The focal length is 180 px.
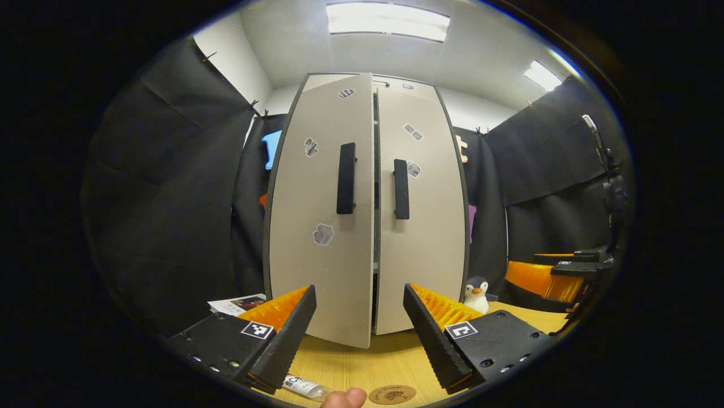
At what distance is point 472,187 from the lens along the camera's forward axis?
1025mm

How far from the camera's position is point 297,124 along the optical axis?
0.443 meters

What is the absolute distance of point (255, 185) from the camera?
101.6 cm

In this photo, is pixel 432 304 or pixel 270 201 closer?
pixel 432 304

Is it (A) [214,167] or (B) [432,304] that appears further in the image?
(A) [214,167]

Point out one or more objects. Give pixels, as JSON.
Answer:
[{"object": "bench", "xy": [367, 354]}, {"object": "coaster", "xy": [391, 394]}, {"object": "small bottle", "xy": [305, 387]}, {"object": "toy penguin", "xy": [476, 294]}]

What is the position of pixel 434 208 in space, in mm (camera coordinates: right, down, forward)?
(162, 2, 412)

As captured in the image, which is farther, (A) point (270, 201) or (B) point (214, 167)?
(B) point (214, 167)

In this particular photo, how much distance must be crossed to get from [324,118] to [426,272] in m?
0.497

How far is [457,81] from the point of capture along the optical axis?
4.926ft

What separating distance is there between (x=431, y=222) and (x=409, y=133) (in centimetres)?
25.7

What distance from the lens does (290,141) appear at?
1.440 ft

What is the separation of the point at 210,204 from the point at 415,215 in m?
0.964

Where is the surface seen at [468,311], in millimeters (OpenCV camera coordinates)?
(67, 77, 87)

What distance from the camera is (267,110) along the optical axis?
115.0cm

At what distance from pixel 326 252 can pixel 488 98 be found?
2.870m

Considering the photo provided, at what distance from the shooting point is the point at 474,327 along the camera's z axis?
0.061 m

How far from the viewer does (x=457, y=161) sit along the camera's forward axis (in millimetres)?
461
